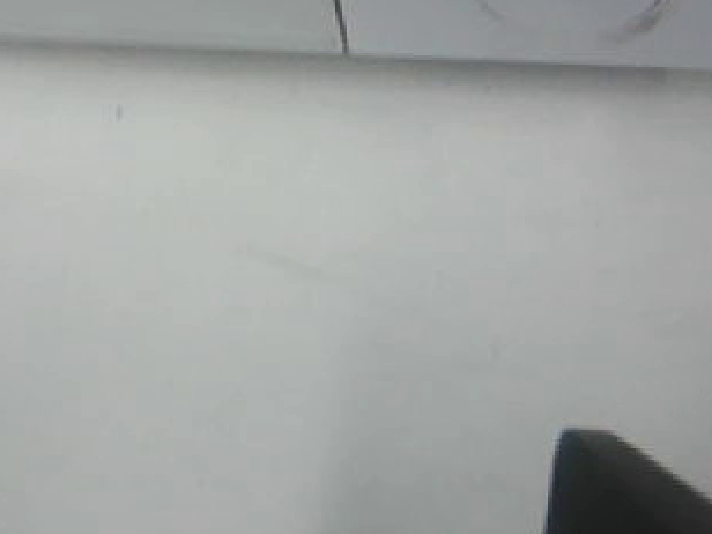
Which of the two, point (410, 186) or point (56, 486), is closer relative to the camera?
point (56, 486)

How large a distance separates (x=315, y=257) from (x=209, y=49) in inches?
2.48

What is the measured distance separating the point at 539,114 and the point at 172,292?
0.091m

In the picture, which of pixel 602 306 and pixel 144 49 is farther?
pixel 144 49

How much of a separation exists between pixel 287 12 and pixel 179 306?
68mm

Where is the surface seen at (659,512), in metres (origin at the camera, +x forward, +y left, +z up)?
(0.109, -0.027, -0.022)

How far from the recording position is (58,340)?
0.243 meters

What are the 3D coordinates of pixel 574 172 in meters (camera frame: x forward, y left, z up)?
(0.256, -0.046, 0.021)

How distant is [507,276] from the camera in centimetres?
24.6

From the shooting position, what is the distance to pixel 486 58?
0.252 m

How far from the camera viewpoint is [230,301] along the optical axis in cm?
24.5

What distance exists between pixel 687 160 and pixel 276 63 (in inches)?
3.69

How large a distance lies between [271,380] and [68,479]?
0.150ft

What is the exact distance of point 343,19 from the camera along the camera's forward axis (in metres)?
0.252

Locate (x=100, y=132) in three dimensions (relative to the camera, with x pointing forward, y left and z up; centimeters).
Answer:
(26.7, 6.0, 3.2)

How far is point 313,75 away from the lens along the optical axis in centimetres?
27.1

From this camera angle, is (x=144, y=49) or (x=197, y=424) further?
(x=144, y=49)

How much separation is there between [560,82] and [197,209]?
86 millimetres

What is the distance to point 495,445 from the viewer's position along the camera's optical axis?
22.9 centimetres

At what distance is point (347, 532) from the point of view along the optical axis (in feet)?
0.728

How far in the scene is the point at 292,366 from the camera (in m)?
0.238
